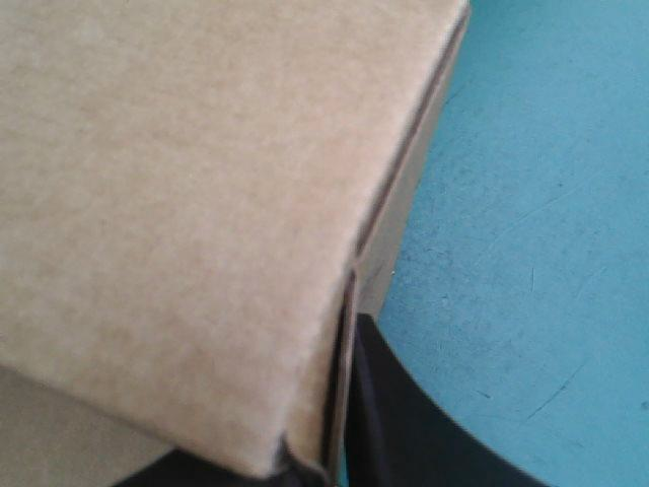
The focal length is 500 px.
In three-dimensional space, how far apart are the surface at (x=397, y=347) and the surface at (x=594, y=409) (cm)? No need to be exact. Answer: 10cm
distance from camera to the surface at (x=577, y=131) (cm)? No need to be exact. Answer: 29cm
Which is closest to the camera between the surface at (x=560, y=231) and the surface at (x=288, y=425)? Answer: the surface at (x=288, y=425)
which is nearer, the surface at (x=315, y=319) or the surface at (x=397, y=347) Answer: the surface at (x=315, y=319)
Tell me how far into the scene the surface at (x=516, y=372) sits, measured from the camera. In cm, please. No need to be exact. Answer: 25cm
Looking at this photo, what's the depth of the surface at (x=594, y=409) (cm)? No need to be exact. Answer: 24cm
Tell me how far it is between the surface at (x=560, y=231) and the surface at (x=516, y=372). In cm, please. No need to be exact. Answer: 8cm
Distance of the surface at (x=577, y=131) relative to the surface at (x=315, y=319) (cm)? No need to be exact. Answer: 26cm
